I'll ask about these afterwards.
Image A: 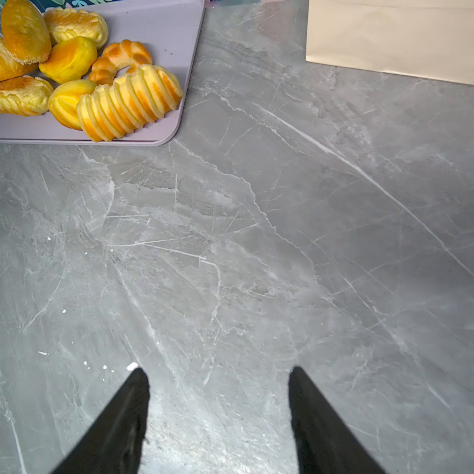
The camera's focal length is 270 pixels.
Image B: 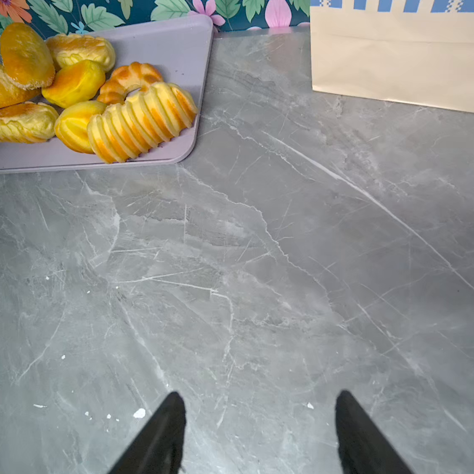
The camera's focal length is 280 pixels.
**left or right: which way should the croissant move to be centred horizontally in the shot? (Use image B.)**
Right.

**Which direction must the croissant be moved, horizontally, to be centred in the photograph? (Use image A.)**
Right.

